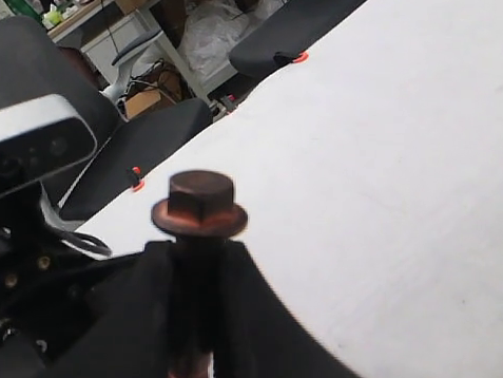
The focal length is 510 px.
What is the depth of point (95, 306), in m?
0.176
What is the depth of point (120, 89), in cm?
200.2
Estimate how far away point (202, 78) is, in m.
2.616
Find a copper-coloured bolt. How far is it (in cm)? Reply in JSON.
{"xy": [198, 209], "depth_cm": 9.8}
